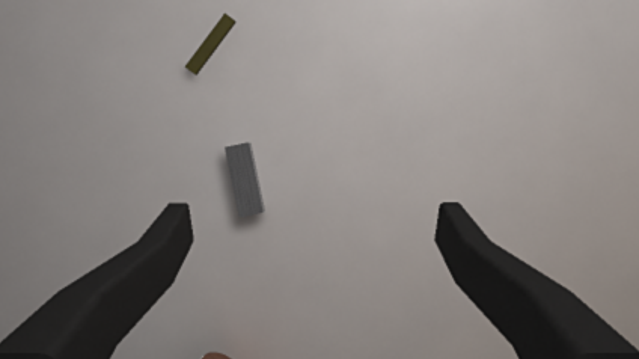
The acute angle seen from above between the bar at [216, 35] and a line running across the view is 54 deg.
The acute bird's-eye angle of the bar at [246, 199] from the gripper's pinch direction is 78 deg.
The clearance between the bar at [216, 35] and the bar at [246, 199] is 3 inches.
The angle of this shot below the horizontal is 86 deg.
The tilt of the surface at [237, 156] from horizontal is 0 deg.
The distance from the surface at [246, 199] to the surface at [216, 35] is 7 inches.
